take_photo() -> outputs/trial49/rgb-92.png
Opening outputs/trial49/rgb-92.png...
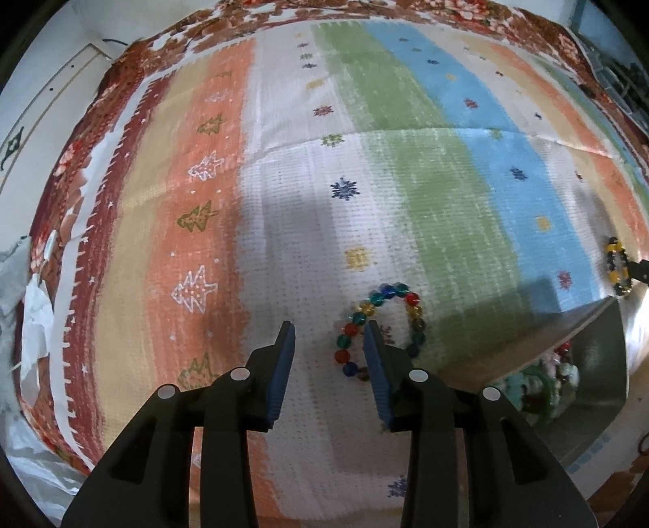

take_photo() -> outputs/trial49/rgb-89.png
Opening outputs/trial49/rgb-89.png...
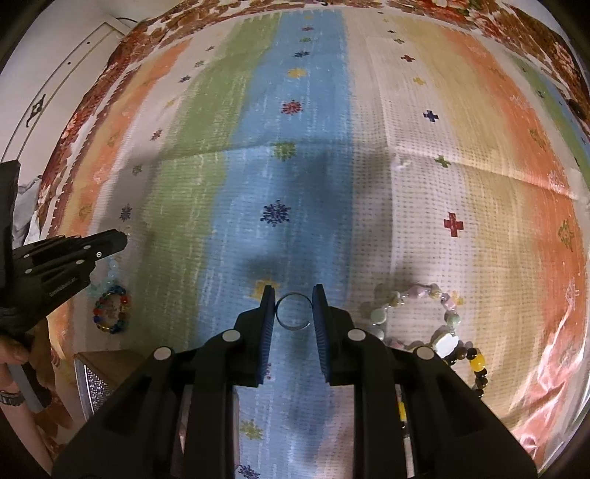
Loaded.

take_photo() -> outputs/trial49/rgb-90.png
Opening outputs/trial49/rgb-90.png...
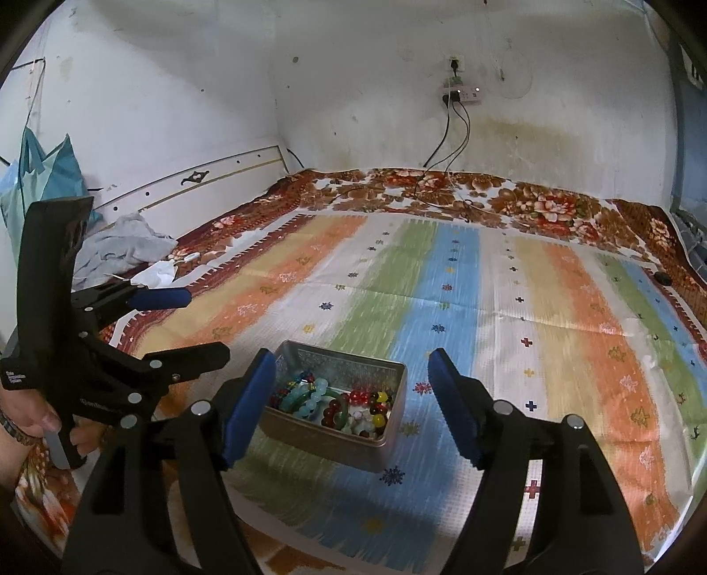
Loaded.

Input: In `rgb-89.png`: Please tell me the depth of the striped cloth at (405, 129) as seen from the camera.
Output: Around 17.7 cm.
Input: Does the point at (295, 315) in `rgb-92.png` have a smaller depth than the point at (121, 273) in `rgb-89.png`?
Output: Yes.
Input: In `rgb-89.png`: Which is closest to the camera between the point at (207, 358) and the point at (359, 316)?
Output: The point at (207, 358).
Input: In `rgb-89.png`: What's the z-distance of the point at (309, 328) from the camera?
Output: Around 15.0 cm.
